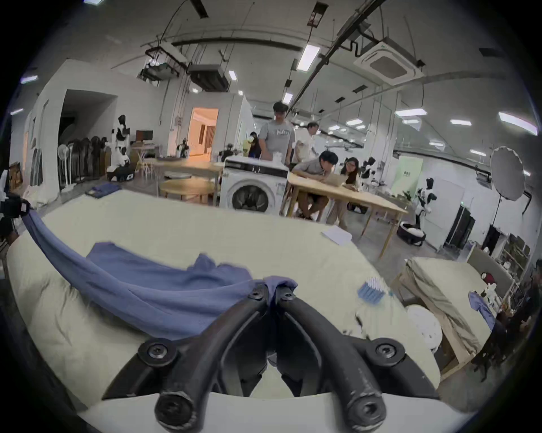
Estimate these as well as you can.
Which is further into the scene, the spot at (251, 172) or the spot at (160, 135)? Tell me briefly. The spot at (160, 135) is further.
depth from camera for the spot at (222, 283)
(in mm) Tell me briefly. 408 mm, roughly.
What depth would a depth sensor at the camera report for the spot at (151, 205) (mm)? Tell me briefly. About 806 mm from the camera.
